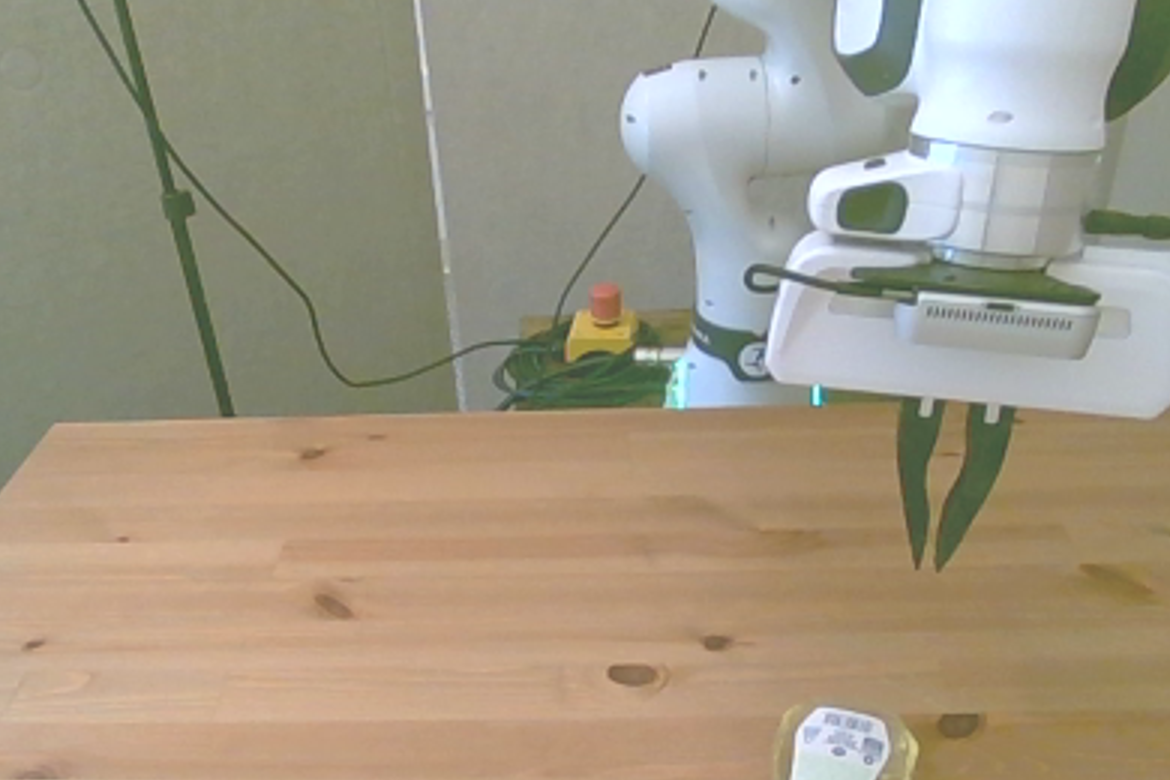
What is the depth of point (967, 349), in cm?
57.8
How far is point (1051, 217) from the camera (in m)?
0.528
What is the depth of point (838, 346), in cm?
58.9
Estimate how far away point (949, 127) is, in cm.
52.8
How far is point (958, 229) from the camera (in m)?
0.536
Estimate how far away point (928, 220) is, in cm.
53.9
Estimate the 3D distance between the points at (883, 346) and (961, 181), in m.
0.089
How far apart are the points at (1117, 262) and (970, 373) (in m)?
0.081
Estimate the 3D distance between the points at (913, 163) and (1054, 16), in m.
0.084
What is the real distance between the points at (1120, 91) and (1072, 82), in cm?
11.9
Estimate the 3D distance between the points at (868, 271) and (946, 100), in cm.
8.3
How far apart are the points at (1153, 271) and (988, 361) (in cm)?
8.2
